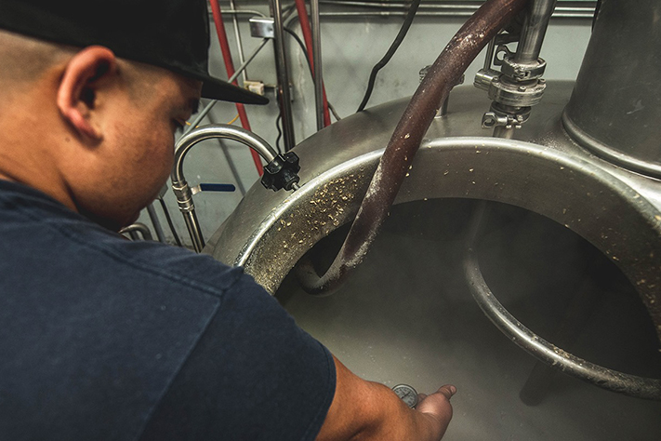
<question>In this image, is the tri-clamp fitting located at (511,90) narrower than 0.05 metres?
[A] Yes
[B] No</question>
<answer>B</answer>
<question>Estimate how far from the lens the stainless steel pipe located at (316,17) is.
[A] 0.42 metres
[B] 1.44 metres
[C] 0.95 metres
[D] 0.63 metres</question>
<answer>C</answer>
